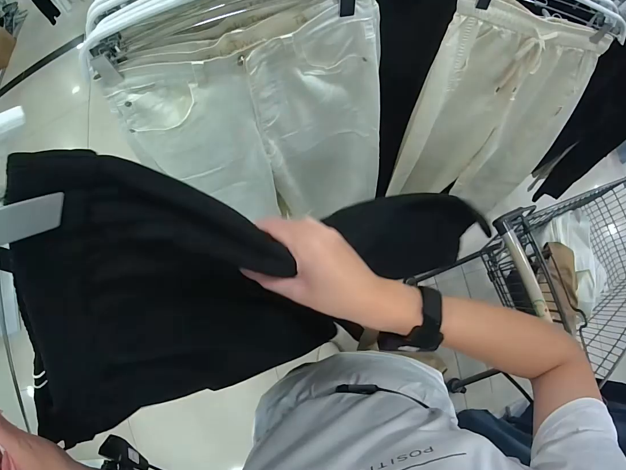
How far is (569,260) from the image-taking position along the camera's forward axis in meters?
0.898

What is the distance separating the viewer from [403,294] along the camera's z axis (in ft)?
1.123

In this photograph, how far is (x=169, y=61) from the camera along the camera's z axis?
0.354m

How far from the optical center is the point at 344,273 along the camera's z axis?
333mm

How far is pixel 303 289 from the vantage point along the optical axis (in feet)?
1.109

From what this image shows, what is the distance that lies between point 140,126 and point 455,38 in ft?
1.583

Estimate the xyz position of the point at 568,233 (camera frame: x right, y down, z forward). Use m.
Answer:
(0.864, -0.045, 0.960)

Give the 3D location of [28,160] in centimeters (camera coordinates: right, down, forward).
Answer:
(-11.4, -3.6, 10.7)

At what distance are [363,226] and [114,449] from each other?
434mm

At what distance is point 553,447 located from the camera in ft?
0.674

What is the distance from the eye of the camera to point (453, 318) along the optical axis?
33.3cm

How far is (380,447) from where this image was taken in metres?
0.271

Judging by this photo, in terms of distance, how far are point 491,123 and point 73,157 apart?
0.755 meters

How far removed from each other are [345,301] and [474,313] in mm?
138

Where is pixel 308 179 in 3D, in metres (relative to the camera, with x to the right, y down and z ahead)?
(-0.011, -0.133, 0.839)

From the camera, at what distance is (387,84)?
2.096 ft
